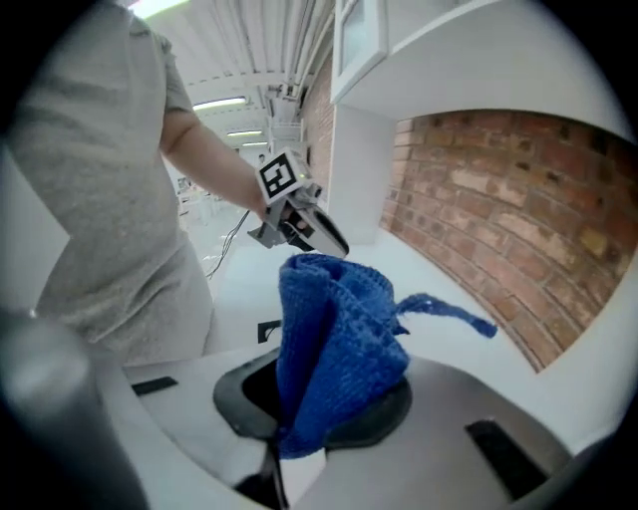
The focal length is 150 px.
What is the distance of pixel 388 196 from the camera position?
63.2 cm

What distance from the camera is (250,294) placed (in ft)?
1.178

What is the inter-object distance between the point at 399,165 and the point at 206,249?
2.508 m

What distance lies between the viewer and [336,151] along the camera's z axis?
43.2 centimetres

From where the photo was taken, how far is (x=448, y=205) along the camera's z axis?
35.9 cm

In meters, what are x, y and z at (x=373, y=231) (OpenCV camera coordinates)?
(0.236, -0.124, 0.622)

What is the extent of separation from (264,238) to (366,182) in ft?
1.440

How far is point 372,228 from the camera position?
0.614 m

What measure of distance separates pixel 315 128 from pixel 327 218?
2.126m

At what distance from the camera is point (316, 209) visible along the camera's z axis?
0.872 ft

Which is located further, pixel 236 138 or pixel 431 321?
pixel 236 138

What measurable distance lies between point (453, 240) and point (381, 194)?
311 millimetres

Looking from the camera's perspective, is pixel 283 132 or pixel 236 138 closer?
pixel 283 132

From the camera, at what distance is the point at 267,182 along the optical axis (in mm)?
212

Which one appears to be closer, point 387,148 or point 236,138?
point 387,148

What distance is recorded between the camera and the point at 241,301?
337 millimetres

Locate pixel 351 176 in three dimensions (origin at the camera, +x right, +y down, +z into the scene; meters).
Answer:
(0.115, -0.296, 0.486)

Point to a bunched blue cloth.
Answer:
[337,345]
